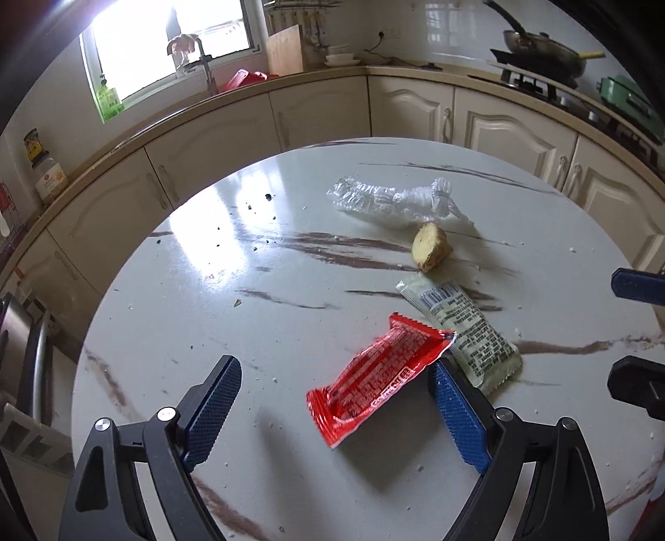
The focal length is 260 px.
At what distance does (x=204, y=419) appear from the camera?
0.075m

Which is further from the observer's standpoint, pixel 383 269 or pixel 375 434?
pixel 383 269

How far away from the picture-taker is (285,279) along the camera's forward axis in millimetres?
170

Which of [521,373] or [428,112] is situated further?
[428,112]

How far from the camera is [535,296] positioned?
138 mm

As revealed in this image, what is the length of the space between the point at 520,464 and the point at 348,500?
2.92 inches

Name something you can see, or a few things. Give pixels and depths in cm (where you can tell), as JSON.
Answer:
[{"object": "metal rack", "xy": [25, 366]}, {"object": "round white marble table", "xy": [249, 316], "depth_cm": 15.5}, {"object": "cutting board", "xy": [285, 50]}, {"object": "red wrapper", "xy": [374, 383], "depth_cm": 10.4}, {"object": "green-white wrapper", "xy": [466, 333], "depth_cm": 12.3}, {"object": "pan", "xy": [540, 42]}]

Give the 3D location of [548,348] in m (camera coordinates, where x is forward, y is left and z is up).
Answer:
(0.115, -0.123, -0.033)

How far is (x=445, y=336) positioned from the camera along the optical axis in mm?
112

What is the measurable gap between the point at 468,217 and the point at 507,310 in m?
0.094

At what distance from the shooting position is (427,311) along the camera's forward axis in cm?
13.7

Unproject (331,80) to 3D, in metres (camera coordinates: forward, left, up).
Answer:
(0.714, 0.022, 0.754)

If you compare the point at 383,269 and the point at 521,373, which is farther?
the point at 383,269

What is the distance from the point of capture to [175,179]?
0.631 m

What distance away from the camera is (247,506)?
8.7 cm

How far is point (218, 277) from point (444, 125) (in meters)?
0.871

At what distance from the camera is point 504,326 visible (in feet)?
0.424

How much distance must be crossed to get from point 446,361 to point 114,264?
37.46 inches
